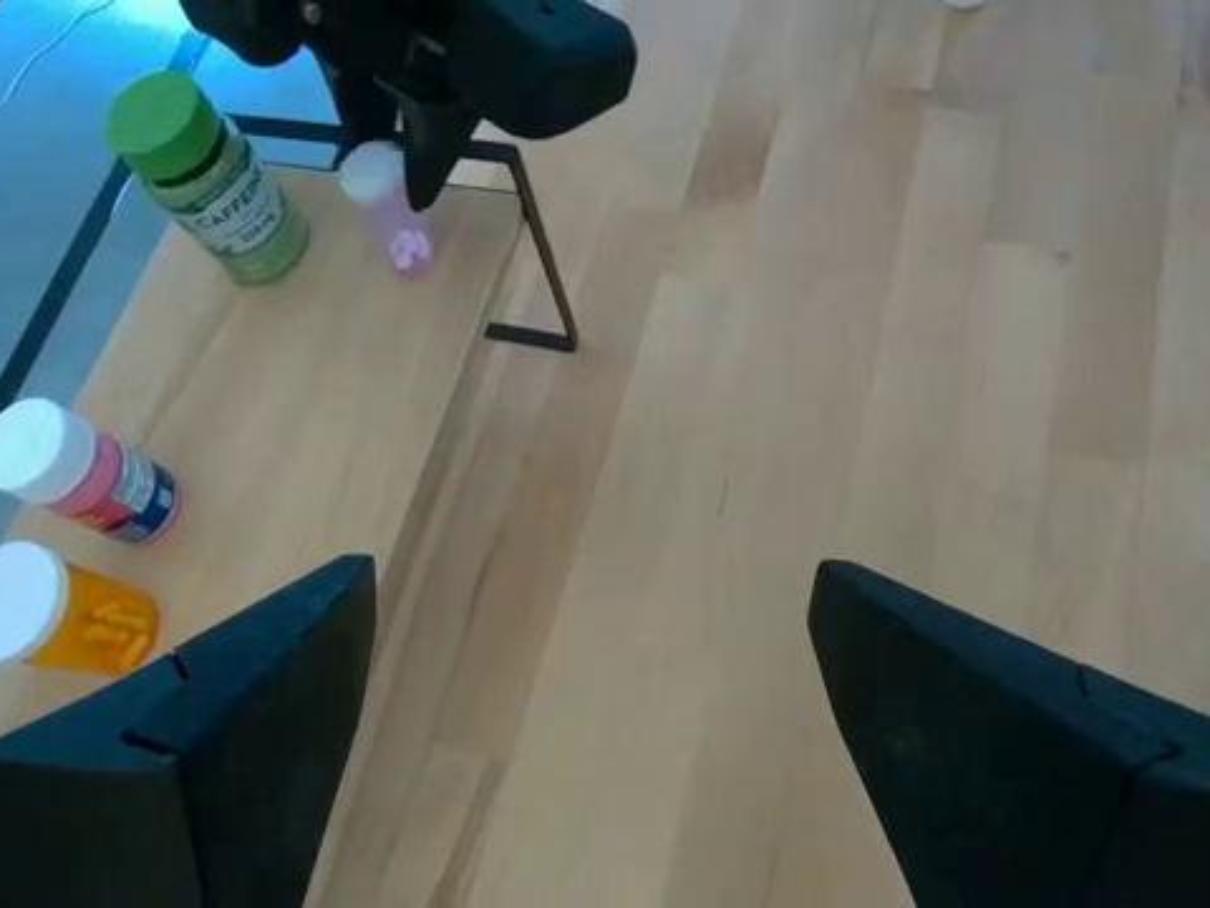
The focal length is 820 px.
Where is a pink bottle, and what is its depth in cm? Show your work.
Pixel: (371, 167)
Edges: (362, 144), (410, 274)
Span in pixels = sqrt((410 - 362)^2 + (274 - 144)^2) = 139 px
True span: about 6.3 cm
Depth = focal length * true span / span in pixels = 820 * 6.3 / 139 = 37.2 cm
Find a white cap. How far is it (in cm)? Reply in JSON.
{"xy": [6, 614], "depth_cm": 29.6}
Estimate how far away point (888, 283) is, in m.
0.501
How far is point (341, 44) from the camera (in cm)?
30.9
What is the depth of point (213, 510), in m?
0.370
